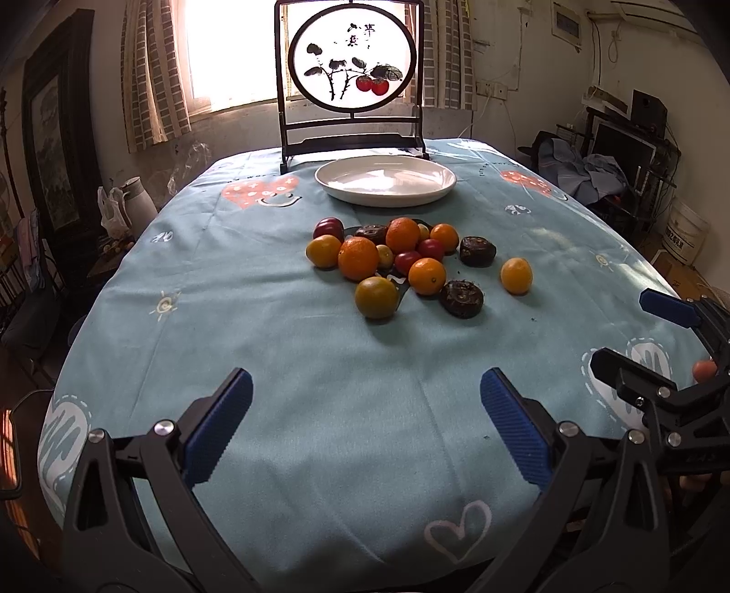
Input: For this photo, is the spot at column 226, row 73 or the spot at column 414, row 369 closer to the camera?
a) the spot at column 226, row 73 b) the spot at column 414, row 369
Output: b
Input: Is the spot at column 248, row 260 more in the foreground than the spot at column 339, row 343?
a) No b) Yes
Output: a
Input: Camera-to-spot at column 298, row 426 range?
a) 6.9 inches b) 11.9 inches
Output: a
Input: What distance separates the spot at column 425, row 92 from the camera?
a) 95.8 inches b) 58.3 inches c) 157.4 inches d) 35.5 inches
Output: d
Input: Let me know the depth of the spot at column 211, row 356.
a) 8.7 inches b) 4.5 inches
Output: a
Input: The spot at column 339, row 343 is how far from the spot at column 226, row 73?
a) 87.4 inches b) 31.9 inches c) 52.8 inches
Output: c
